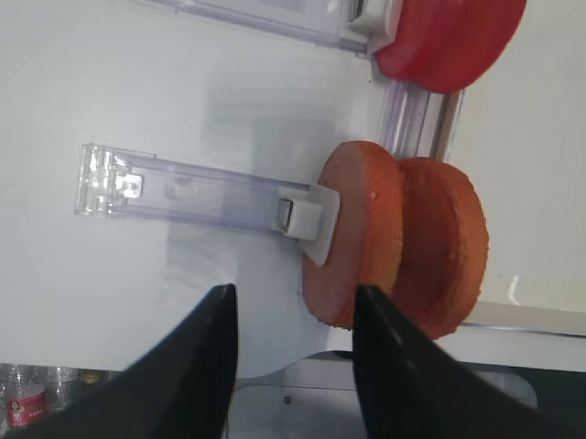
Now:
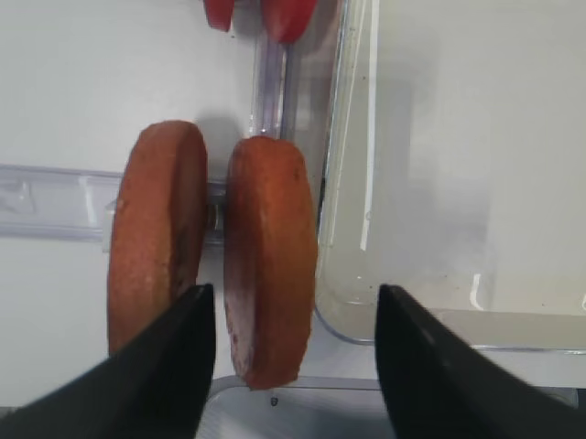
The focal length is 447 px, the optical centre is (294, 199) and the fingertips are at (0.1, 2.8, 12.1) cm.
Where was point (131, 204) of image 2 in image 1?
[380, 196]
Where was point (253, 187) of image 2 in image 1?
[437, 191]
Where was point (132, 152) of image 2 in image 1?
[364, 159]
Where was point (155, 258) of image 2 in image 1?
[398, 233]
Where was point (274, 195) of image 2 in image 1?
[459, 197]
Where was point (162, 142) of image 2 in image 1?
[382, 154]
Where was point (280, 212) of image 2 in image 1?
[466, 209]
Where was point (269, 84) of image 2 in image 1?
[392, 120]
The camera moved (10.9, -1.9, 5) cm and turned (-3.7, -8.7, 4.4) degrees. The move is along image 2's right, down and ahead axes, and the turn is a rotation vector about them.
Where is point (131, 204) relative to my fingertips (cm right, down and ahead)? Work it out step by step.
Match in image 1: (380, 196)
Lens distortion: small
Corrected for the turn = (380, 196) rotated by (3.7, 8.7, -4.4) degrees = (452, 157)
Parallax in x = 452 - 131 = 321 px
Pixels from centre = 452 - 294 = 158 px
Depth = (focal length * move right - pixels from centre * move ahead) / parallax = (447 * 10.9 - 158 * 5) / 321 = (4872.3 - 790) / 321 = 4082.3 / 321 = 12.7 cm
Right of the camera = (x - centre x) * depth / focal length = (131 - 294) * 12.7 / 447 = -4.6 cm
Down from the camera = (y - centre y) * depth / focal length = (204 - 199) * 12.7 / 447 = 0.1 cm
Offset = (right, down, depth) - fingertips = (-4.6, 0.1, 12.7) - (0.1, 2.8, 12.1) = (-4.7, -2.7, 0.6) cm
Between the fingers? no
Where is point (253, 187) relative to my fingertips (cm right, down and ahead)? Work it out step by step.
Match in image 1: (437, 191)
Lens distortion: small
Corrected for the turn = (437, 191) rotated by (3.7, 8.7, -4.4) degrees = (515, 146)
Parallax in x = 515 - 253 = 262 px
Pixels from centre = 515 - 294 = 221 px
Depth = (focal length * move right - pixels from centre * move ahead) / parallax = (447 * 10.9 - 221 * 5) / 262 = (4872.3 - 1105) / 262 = 3767.3 / 262 = 14.4 cm
Right of the camera = (x - centre x) * depth / focal length = (253 - 294) * 14.4 / 447 = -1.3 cm
Down from the camera = (y - centre y) * depth / focal length = (187 - 199) * 14.4 / 447 = -0.4 cm
Offset = (right, down, depth) - fingertips = (-1.3, -0.4, 14.4) - (0.1, 2.8, 12.1) = (-1.4, -3.2, 2.3) cm
Between the fingers? no
